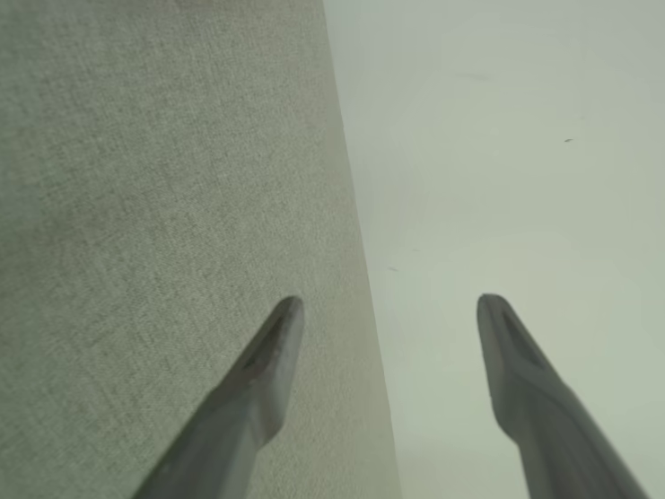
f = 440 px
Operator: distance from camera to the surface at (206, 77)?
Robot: That's 20.1 cm.
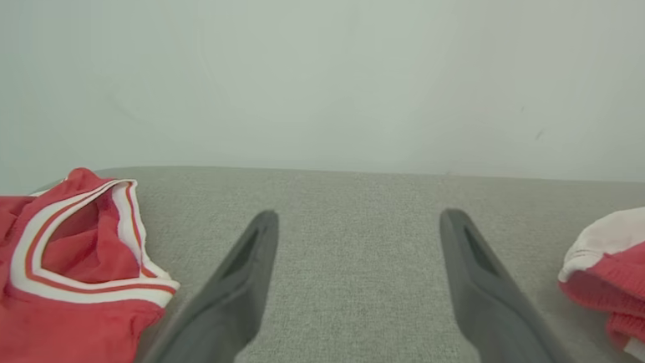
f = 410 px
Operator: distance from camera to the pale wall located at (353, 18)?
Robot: That's 51.4 cm.
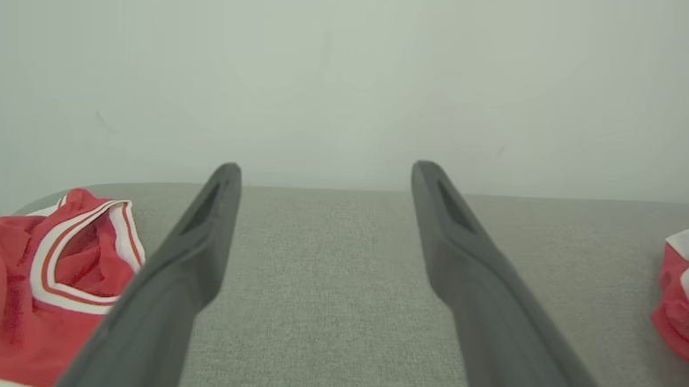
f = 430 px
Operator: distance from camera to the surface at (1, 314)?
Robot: That's 21.9 cm.
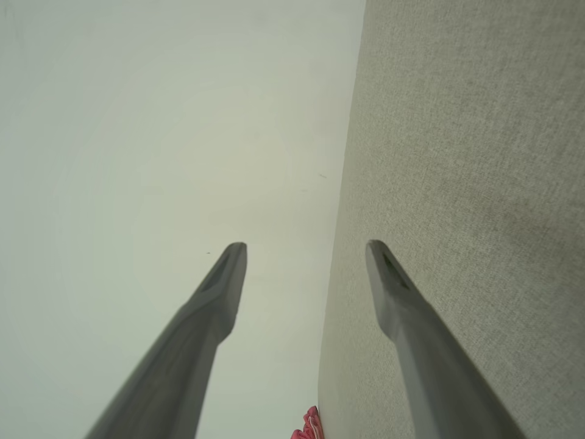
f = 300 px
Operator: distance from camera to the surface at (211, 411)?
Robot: That's 99.2 cm.
